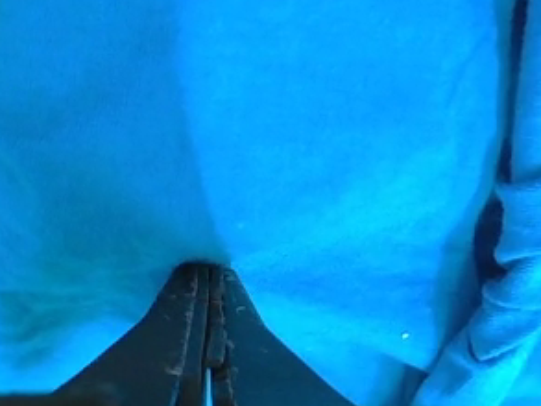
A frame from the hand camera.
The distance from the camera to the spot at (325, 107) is 128 millimeters.
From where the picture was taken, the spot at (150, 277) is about 136 millimeters away.
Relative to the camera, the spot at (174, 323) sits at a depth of 103 millimeters.
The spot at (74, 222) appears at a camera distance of 124 millimeters.
